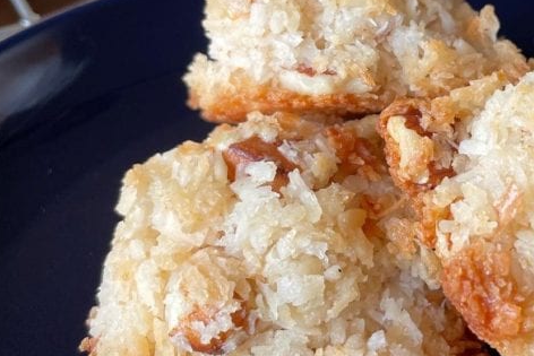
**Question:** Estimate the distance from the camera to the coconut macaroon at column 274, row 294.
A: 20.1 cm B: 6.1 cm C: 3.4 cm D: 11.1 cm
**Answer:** A: 20.1 cm

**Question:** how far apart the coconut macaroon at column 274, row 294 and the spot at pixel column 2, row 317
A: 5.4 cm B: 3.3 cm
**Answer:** B: 3.3 cm

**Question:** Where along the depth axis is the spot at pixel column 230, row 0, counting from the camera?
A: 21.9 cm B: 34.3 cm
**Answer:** A: 21.9 cm

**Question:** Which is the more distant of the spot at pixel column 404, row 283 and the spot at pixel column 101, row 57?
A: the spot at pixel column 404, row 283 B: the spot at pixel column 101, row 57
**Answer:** B: the spot at pixel column 101, row 57

